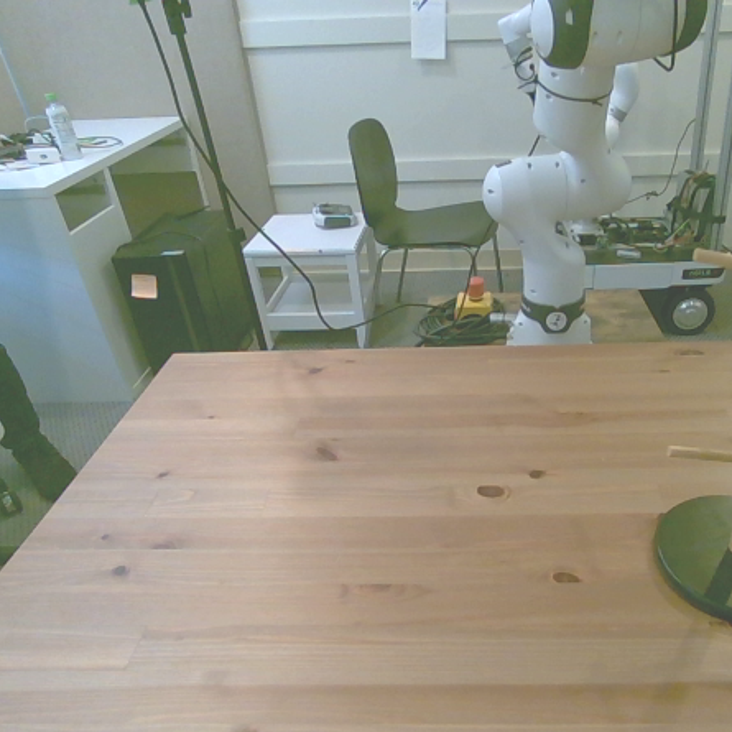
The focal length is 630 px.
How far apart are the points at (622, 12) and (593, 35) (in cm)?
4.0
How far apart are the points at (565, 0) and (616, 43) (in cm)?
8.2
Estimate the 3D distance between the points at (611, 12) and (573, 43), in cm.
5.2
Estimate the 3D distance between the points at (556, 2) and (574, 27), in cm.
3.3
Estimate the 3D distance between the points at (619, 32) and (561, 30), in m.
0.07
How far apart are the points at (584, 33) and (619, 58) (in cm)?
7.0
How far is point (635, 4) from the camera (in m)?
0.73
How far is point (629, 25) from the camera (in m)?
0.74
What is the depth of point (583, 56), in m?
0.77
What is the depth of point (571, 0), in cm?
71.7
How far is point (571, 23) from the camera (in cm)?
72.9
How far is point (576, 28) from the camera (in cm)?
73.3
